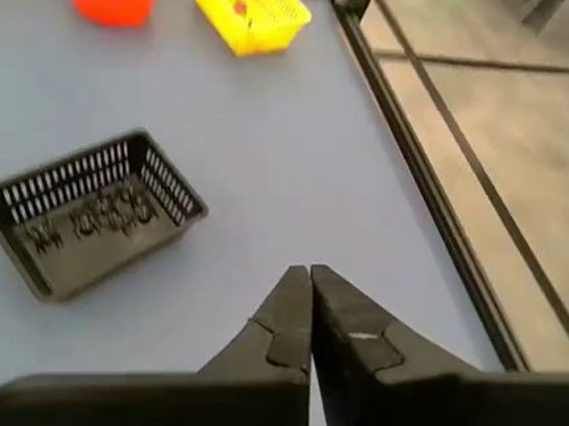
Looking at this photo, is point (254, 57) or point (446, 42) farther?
point (446, 42)

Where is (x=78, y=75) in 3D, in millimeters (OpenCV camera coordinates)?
(-238, -158, 487)

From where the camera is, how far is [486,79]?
257.5 centimetres

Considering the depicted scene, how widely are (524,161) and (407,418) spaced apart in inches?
100.20

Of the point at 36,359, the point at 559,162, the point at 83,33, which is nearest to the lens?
the point at 36,359

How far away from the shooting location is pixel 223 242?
435 mm

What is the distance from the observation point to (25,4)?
20.49 inches

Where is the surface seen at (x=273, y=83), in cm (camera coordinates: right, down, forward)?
(-1.5, -17.5, 58.8)

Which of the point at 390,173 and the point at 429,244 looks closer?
the point at 429,244

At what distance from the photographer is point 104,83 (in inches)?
19.43

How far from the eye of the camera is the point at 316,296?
0.290 ft

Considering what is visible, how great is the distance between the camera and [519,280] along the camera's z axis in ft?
5.956

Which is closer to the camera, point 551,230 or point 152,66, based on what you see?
point 152,66

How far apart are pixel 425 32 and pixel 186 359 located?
2.753 meters

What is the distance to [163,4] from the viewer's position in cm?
60.4

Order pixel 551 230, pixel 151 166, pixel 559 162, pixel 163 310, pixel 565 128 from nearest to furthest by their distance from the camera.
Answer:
pixel 163 310
pixel 151 166
pixel 551 230
pixel 559 162
pixel 565 128

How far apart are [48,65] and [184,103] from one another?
0.518 feet

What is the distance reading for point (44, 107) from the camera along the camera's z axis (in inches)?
17.65

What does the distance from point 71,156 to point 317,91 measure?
13.94 inches

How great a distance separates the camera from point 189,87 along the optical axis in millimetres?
533

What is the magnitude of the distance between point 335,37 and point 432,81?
1884 millimetres

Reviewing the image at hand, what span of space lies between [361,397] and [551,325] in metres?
2.009

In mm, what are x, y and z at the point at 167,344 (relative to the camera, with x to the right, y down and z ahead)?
(-102, 114, 365)
